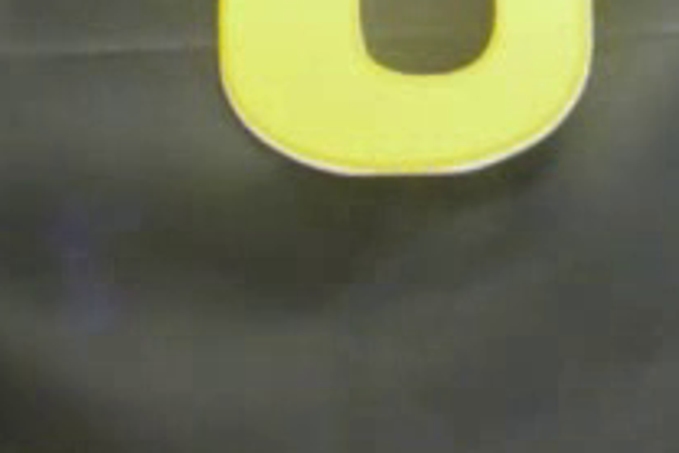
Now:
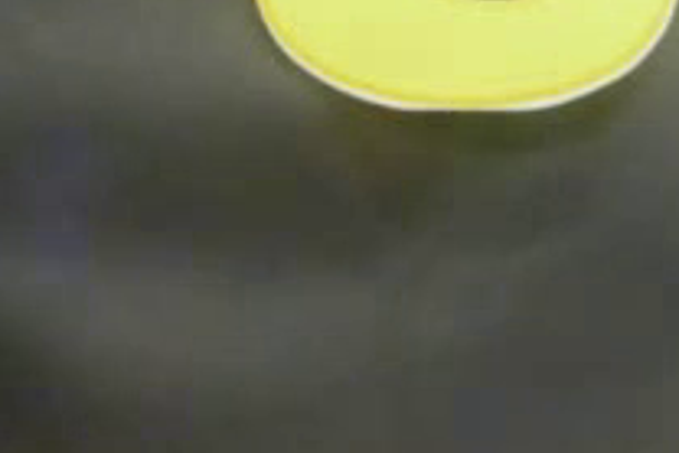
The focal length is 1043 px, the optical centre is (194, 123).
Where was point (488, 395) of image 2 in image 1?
[431, 421]
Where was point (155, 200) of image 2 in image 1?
[140, 254]
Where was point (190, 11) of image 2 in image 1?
[173, 90]
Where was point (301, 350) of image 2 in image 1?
[268, 382]
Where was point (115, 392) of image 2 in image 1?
[111, 420]
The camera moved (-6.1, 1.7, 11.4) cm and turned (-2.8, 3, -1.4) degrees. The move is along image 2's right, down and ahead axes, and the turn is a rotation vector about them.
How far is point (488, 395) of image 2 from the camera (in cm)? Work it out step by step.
In image 1: (431, 421)
Lens distortion: too large to triangulate
Estimated depth ≈ 66.2 cm
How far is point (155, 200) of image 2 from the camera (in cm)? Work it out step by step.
In image 1: (140, 254)
Lens distortion: too large to triangulate
Estimated depth ≈ 71.4 cm
